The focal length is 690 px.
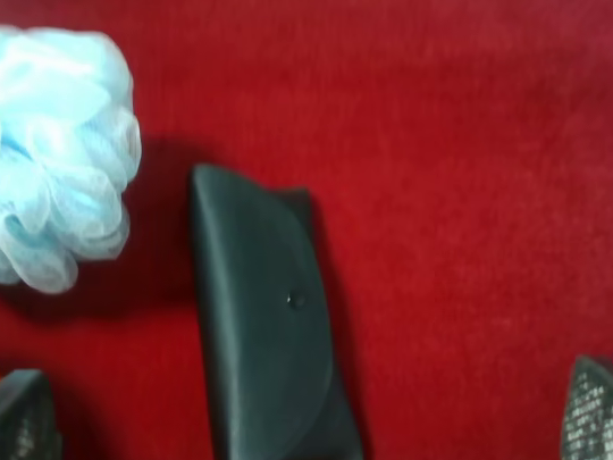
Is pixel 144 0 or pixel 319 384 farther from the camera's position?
pixel 144 0

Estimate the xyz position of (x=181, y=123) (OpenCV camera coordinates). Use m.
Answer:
(-0.079, -0.067, 0.432)

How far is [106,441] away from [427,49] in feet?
1.050

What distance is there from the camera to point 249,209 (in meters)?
0.362

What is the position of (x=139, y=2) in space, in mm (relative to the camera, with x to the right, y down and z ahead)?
(-115, -156, 477)

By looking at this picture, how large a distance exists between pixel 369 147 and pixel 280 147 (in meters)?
0.055

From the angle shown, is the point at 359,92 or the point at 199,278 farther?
the point at 359,92

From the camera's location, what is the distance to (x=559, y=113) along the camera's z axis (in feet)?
1.501

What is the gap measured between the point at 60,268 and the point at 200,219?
7.3cm

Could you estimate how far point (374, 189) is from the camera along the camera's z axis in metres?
0.419

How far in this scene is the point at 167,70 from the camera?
0.451m

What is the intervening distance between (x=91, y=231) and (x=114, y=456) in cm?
11.2

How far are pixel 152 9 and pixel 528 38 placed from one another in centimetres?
25.9

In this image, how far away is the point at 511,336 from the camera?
38.1cm

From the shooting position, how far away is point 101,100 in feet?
1.102

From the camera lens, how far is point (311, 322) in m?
0.342

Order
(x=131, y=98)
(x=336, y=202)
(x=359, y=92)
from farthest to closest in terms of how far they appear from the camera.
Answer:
1. (x=359, y=92)
2. (x=336, y=202)
3. (x=131, y=98)

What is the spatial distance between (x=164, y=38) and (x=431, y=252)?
0.228 m

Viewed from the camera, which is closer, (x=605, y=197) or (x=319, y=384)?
(x=319, y=384)

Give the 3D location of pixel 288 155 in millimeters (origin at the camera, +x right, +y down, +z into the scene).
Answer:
(-11, -46, 427)

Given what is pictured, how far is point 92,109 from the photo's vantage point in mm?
331

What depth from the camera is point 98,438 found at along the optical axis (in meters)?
0.340

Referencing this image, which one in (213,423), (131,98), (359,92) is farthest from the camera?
(359,92)
